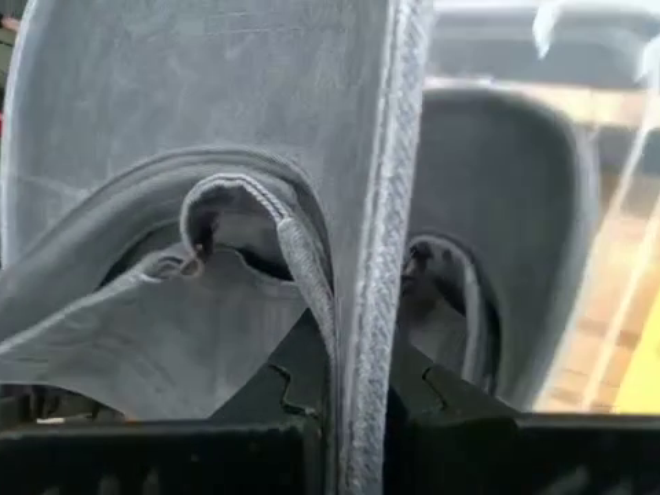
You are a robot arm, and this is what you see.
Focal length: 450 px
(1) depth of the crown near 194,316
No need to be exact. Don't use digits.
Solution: one hundred fifty-five millimetres
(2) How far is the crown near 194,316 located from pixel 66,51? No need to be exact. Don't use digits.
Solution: ninety-eight millimetres
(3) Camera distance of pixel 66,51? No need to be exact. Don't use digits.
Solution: one hundred thirty-eight millimetres
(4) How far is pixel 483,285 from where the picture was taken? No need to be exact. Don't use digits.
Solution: two hundred five millimetres
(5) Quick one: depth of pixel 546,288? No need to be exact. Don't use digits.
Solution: one hundred seventy-eight millimetres
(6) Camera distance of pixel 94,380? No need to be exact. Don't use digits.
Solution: one hundred sixty-three millimetres
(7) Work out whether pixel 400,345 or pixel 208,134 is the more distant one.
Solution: pixel 208,134
